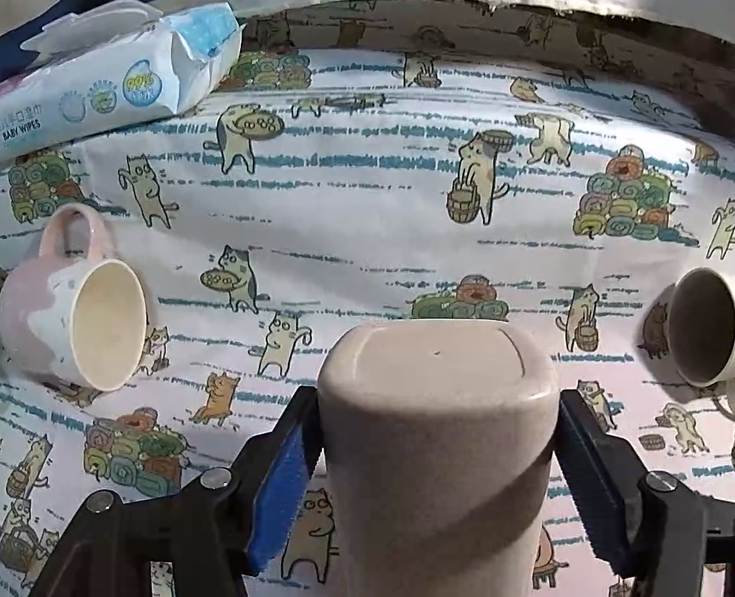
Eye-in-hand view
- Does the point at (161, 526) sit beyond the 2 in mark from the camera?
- Yes.
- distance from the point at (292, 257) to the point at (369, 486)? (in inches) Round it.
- Approximately 7 in.
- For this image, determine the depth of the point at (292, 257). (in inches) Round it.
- Approximately 10 in.
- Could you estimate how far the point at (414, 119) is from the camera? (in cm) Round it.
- Approximately 20 cm.
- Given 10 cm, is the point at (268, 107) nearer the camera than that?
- No.
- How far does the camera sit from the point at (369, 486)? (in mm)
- Approximately 98 mm.
